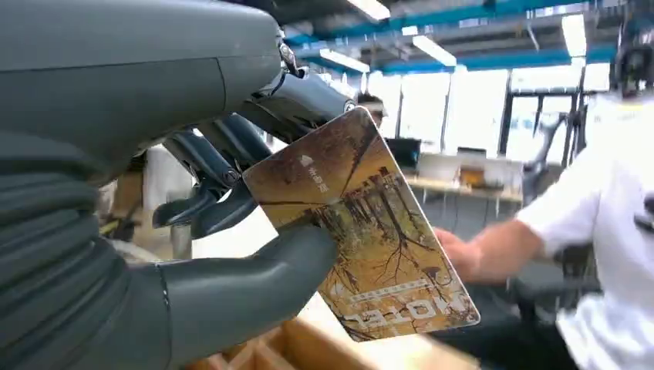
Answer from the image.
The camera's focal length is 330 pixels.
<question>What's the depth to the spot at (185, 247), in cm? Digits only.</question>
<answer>63.8</answer>
